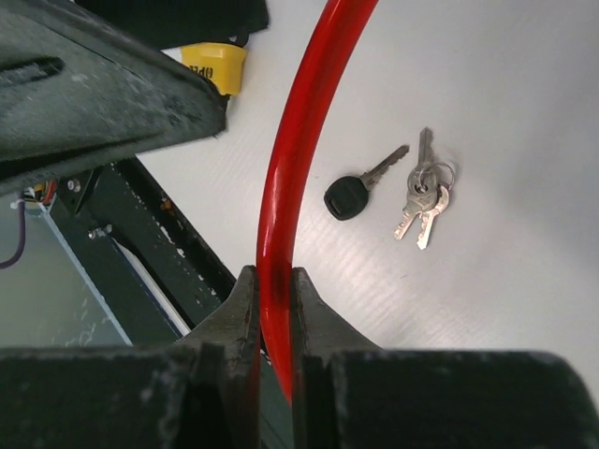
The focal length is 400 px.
> the depth at point (x=188, y=22)?
6.3 inches
> Give me the depth of point (x=11, y=342).
20.5 inches
> Let me know the depth of point (x=116, y=371).
1.3 inches
> Checking: how far is point (x=595, y=378) from my camera right now?
8.3 inches
> How far away from the viewer does point (x=571, y=252) sit?
8.3 inches
> Find the depth of point (x=497, y=242).
9.0 inches
> please estimate depth for point (x=538, y=58)
8.3 inches
